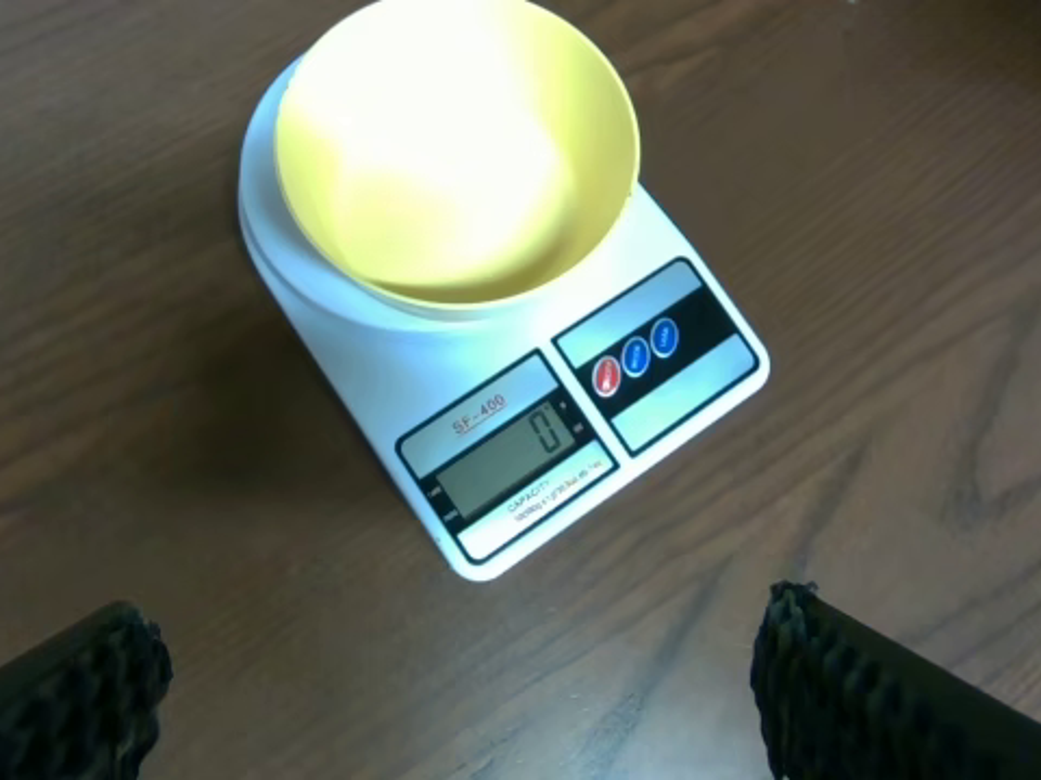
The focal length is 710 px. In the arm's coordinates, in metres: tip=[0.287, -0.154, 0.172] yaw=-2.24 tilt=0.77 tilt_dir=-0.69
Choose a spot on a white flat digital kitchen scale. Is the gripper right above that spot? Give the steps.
White flat digital kitchen scale: at (348, 356)
Going straight down, the gripper lands at: (444, 627)
Gap right in the picture: about -0.039 m
Gap up in the picture: about 0.098 m
Picture right, in the arm's axes = (cos(yaw), sin(yaw)) = (cos(-2.24), sin(-2.24)) = (-0.620, -0.784)
Picture up, in the arm's axes = (-sin(yaw), cos(yaw)) = (0.784, -0.620)
Move = gap right * picture right + gap up * picture up = -0.039 * (-0.620, -0.784) + 0.098 * (0.784, -0.620) = (0.101, -0.030) m
Target = tip + move = (0.287, -0.154) + (0.101, -0.030) = (0.388, -0.184) m
Length of the move = sqrt(0.101^2 + (-0.030)^2) = 0.105 m
Lined up (within 0.02 m)? 0.105 >= 0.02, so no
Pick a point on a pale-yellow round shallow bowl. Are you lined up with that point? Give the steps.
Pale-yellow round shallow bowl: at (445, 150)
Going straight down, the gripper lands at: (444, 627)
Gap right in the picture: about -0.004 m
Gap up in the picture: about 0.177 m
Picture right, in the arm's axes = (cos(yaw), sin(yaw)) = (cos(-2.24), sin(-2.24)) = (-0.620, -0.784)
Picture up, in the arm's axes = (-sin(yaw), cos(yaw)) = (0.784, -0.620)
Move = gap right * picture right + gap up * picture up = -0.004 * (-0.620, -0.784) + 0.177 * (0.784, -0.620) = (0.141, -0.107) m
Target = tip + move = (0.287, -0.154) + (0.141, -0.107) = (0.428, -0.261) m
Length of the move = sqrt(0.141^2 + (-0.107)^2) = 0.177 m
Lined up (within 0.02 m)? 0.177 >= 0.02, so no
